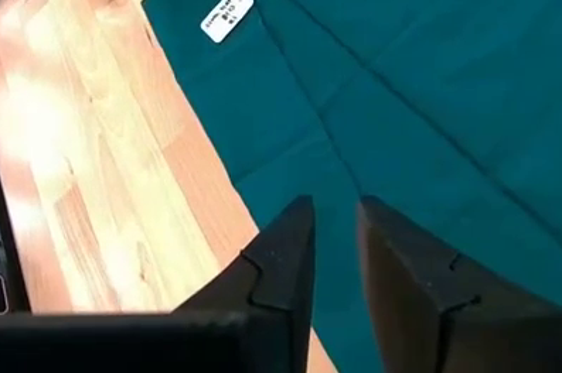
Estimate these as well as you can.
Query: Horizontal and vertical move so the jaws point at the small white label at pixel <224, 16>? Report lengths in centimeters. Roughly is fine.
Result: Move 8 cm to the left and 1 cm up to align with the small white label at pixel <224, 16>.
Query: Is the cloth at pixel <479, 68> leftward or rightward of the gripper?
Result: Should be right.
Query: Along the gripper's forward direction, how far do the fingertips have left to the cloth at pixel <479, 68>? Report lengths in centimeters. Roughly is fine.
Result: Roughly 20 cm ahead of the tips.
